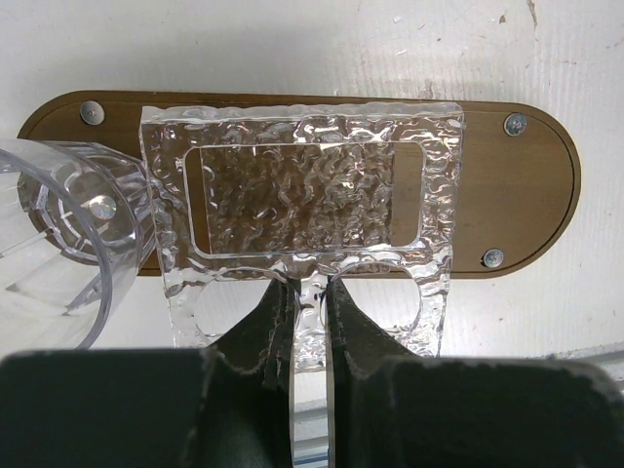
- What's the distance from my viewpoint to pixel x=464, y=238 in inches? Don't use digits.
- Nine inches.
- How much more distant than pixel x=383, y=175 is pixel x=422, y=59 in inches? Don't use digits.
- Three inches.
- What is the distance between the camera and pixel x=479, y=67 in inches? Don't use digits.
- Eight inches.
